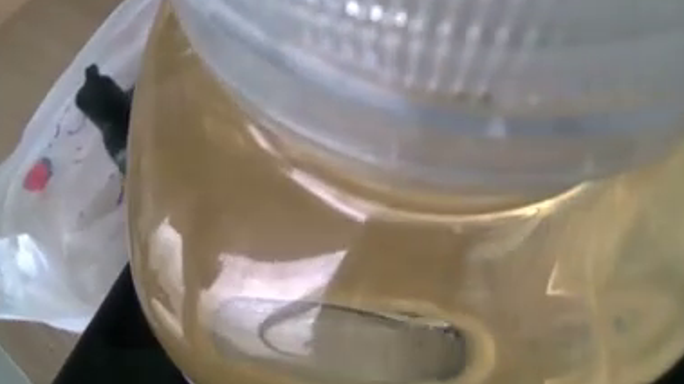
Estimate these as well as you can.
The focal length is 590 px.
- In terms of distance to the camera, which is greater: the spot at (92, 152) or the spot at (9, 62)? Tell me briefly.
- The spot at (9, 62) is more distant.
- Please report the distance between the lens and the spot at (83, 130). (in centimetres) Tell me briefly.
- 46 centimetres.
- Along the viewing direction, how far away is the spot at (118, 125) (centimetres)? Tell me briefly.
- The camera is 42 centimetres from the spot at (118, 125).
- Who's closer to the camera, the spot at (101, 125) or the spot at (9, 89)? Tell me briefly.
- the spot at (101, 125)
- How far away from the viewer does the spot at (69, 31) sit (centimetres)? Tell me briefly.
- It's 70 centimetres away.
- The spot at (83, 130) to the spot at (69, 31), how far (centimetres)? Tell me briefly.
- Approximately 31 centimetres.
